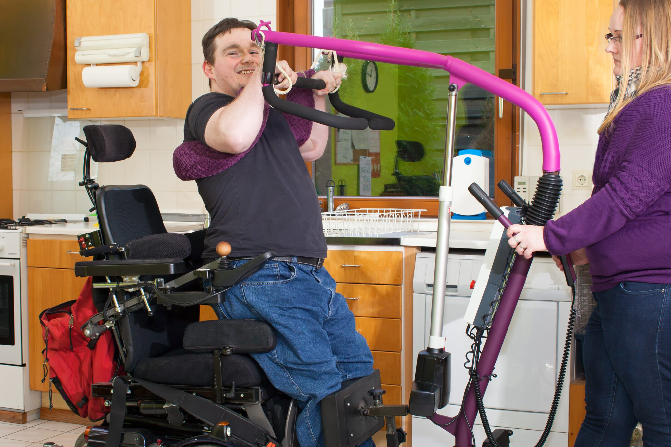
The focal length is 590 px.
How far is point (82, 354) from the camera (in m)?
1.585
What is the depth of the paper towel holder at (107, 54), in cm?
285.0
